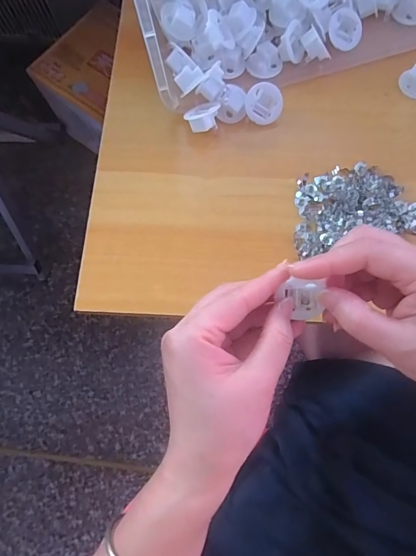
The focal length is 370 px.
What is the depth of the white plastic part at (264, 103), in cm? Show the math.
Endpoints: (264, 81), (264, 125)
Real span ≈ 4.0 cm
Apparent span = 125 − 81 = 44 px
Distance = focal length × real span ÷ apparent span = 370 × 4.0 ÷ 44 = 33.6 cm
